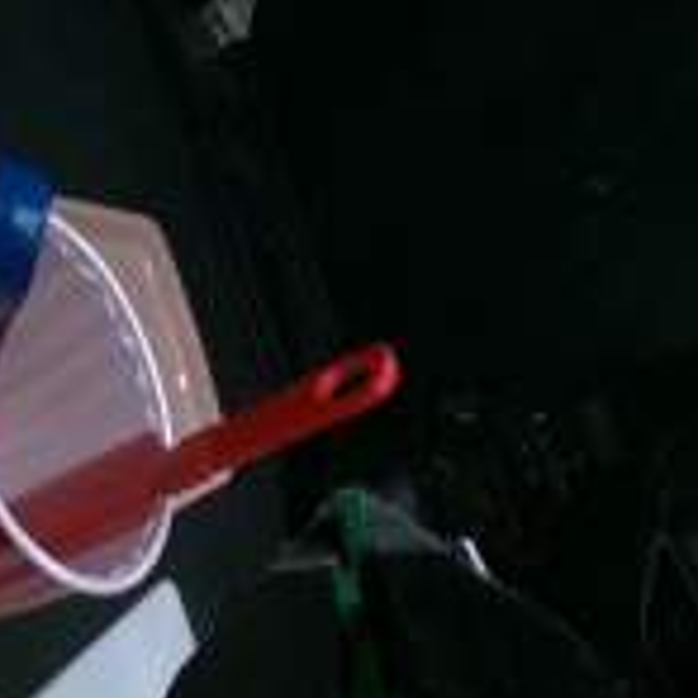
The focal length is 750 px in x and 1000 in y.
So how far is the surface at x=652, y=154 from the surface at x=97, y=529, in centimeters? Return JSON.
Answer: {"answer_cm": 64.7}
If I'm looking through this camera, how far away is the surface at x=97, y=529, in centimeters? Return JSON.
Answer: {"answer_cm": 24.3}
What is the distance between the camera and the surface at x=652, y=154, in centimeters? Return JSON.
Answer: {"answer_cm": 73.4}
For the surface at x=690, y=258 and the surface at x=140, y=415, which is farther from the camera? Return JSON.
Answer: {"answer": "surface at x=690, y=258"}
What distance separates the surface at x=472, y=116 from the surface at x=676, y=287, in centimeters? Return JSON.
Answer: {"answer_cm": 23.7}
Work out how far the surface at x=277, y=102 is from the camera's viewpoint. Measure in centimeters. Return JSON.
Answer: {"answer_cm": 81.1}
